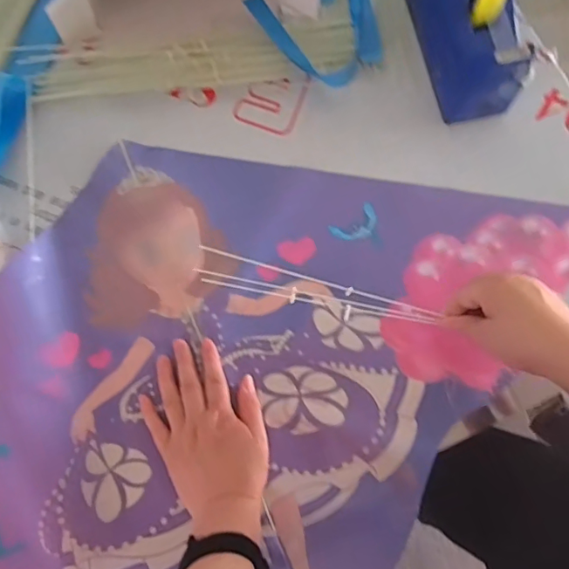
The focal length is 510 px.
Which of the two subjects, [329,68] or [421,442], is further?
[329,68]

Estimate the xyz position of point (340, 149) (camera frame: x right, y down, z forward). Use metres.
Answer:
(0.060, -0.147, 0.567)

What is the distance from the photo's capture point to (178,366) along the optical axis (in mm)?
492

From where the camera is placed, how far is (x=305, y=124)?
0.569 meters

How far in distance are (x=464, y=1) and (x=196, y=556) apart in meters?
0.555

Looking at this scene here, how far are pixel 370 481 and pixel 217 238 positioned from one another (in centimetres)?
28.1

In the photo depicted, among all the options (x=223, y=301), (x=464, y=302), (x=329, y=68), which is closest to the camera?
(x=464, y=302)

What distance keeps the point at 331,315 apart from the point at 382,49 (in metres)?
0.311

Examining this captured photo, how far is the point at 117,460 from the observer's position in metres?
0.476

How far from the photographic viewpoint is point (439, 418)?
19.46 inches

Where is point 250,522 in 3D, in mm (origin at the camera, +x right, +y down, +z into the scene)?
(-31, 206, 433)

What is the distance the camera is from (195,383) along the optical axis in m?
0.479

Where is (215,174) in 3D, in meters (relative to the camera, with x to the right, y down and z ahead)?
(-0.075, -0.119, 0.550)

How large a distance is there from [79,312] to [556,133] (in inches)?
21.29

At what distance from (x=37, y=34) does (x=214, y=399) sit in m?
0.458

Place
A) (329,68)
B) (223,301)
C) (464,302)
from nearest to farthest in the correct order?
(464,302), (223,301), (329,68)

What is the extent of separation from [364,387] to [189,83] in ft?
1.242

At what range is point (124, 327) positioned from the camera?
50.8 centimetres

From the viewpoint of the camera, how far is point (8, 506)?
1.463 ft

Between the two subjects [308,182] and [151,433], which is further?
[308,182]

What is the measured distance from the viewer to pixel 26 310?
0.497 meters

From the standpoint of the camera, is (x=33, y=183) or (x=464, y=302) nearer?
(x=464, y=302)

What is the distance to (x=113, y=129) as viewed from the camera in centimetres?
56.0
